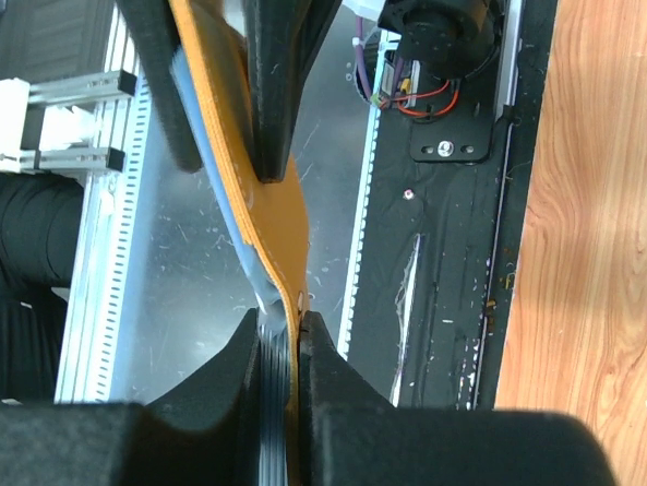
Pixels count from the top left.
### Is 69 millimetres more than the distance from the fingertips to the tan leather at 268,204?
Yes

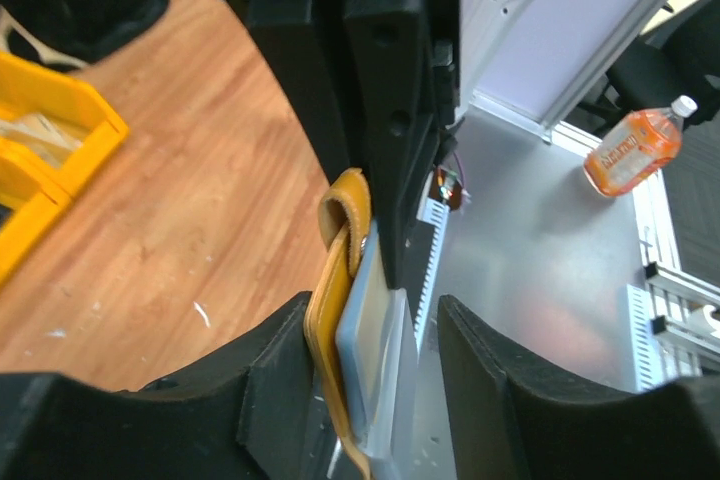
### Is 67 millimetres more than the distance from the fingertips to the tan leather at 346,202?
Yes

